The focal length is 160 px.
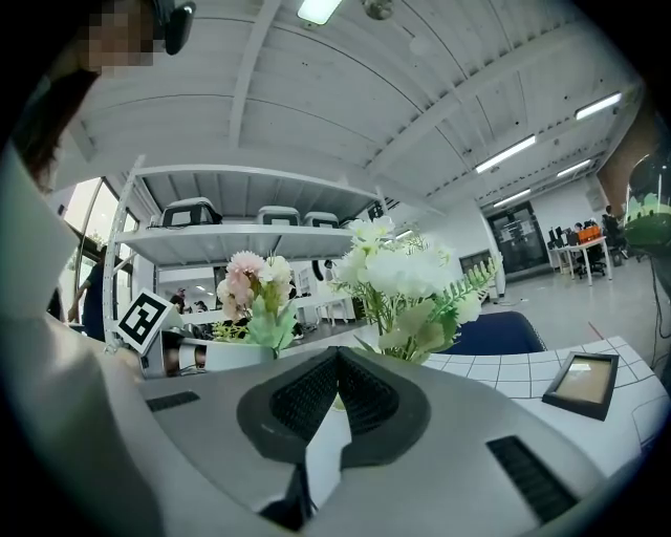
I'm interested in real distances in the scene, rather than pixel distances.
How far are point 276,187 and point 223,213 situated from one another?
22.64 inches

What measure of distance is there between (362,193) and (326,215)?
1.331 ft

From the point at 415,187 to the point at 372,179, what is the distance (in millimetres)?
1298

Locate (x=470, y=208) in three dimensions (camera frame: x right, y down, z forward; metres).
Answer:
(3.467, -1.624, 3.302)

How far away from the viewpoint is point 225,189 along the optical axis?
3.061 ft

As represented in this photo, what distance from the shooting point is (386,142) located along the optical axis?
184.3 cm

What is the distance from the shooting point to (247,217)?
1349 millimetres

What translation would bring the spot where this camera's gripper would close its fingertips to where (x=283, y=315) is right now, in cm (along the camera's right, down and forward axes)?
(-6.7, 0.8, 9.5)

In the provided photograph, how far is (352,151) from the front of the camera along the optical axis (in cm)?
196.1

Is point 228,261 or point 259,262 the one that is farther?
point 228,261

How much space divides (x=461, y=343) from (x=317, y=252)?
4.068 feet

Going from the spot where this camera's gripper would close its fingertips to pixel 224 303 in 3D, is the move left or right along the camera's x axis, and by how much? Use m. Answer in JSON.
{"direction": "left", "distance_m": 0.181}

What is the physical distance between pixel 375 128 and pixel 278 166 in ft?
4.462

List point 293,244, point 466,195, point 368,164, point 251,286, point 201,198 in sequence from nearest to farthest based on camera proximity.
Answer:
point 251,286 < point 201,198 < point 293,244 < point 368,164 < point 466,195

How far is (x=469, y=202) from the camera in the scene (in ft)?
10.781

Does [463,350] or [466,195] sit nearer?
[463,350]

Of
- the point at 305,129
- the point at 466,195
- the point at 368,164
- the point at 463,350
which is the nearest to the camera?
the point at 463,350

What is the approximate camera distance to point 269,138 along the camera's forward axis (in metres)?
1.483

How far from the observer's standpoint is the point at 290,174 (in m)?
0.990

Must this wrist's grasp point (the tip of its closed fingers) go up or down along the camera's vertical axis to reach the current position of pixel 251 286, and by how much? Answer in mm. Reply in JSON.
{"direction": "up", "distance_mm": 28}

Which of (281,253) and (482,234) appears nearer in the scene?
(281,253)

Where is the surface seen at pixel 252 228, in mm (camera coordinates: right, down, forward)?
(-479, -230, 794)

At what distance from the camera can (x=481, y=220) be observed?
315.1 centimetres

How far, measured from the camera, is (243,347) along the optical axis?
6.03 inches

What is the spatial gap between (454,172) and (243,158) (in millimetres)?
3777

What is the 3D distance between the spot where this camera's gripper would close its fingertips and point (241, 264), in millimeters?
175

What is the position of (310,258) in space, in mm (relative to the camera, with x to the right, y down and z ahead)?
(-283, -113, 1583)
